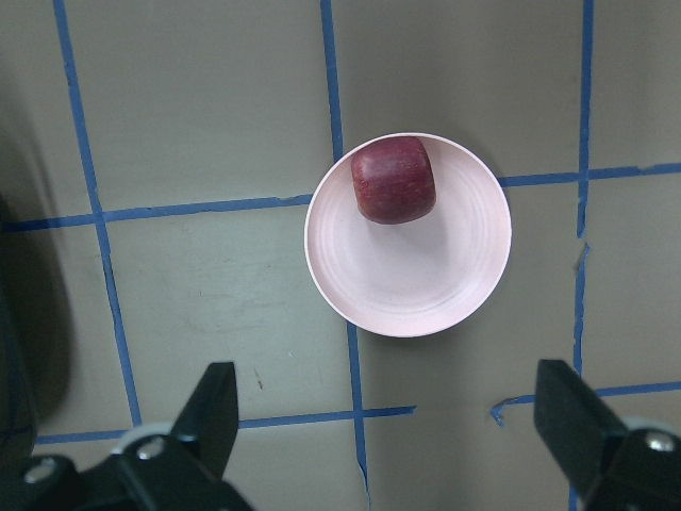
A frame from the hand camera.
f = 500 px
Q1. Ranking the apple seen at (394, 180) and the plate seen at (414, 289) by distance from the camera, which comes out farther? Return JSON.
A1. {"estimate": "plate"}

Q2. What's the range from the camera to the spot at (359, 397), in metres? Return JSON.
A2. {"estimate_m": 0.535}

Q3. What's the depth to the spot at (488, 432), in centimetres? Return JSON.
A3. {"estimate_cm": 54.8}

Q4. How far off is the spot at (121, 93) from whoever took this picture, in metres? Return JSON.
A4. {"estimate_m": 0.460}

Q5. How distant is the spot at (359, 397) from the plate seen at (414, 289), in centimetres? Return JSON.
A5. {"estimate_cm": 13.5}

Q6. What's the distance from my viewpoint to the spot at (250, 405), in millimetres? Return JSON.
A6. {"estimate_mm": 534}

